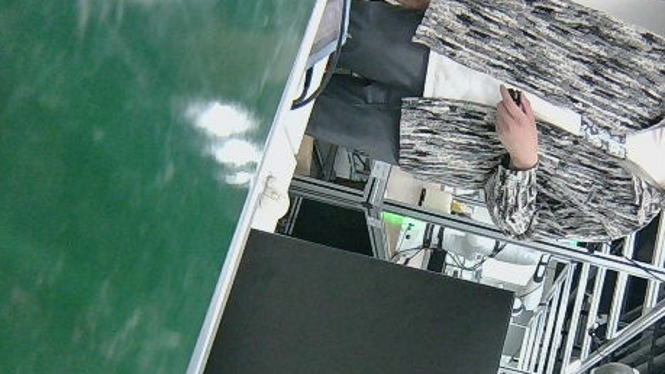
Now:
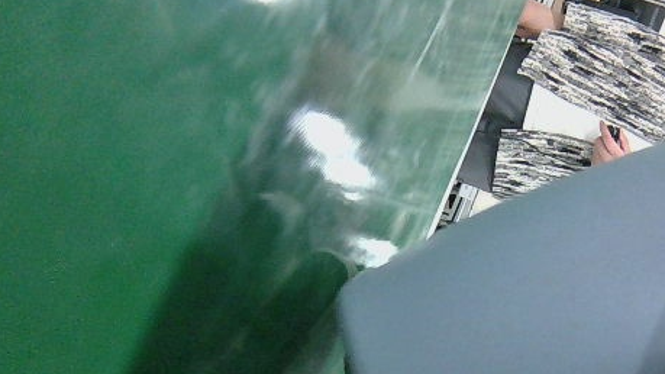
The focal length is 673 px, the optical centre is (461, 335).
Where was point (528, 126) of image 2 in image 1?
[428, 94]
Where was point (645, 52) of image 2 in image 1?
[538, 13]
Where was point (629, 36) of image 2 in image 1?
out of view
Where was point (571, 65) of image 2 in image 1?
[466, 29]
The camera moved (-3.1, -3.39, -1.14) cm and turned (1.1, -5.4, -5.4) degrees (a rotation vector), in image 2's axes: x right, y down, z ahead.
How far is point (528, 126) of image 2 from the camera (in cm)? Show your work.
Match in image 1: (428, 94)
Lens distortion: small
Without the rotation = (428, 94) rotated by (-1.1, 5.4, 5.4) degrees = (514, 109)
Shift in y = 109 - 126 = -17 px
Pixels from centre = 109 - 335 = -226 px
Depth = (focal length * move down - pixels from centre * move ahead) / shift = (673 * (-3.39) - (-226) * (-1.14)) / (-17) = (-2281.47 - 257.64) / (-17) = -2539.11 / (-17) = 149.4 cm
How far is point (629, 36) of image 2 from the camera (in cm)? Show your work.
Match in image 1: out of view, so can't triangulate
Depth ~ 149.6 cm
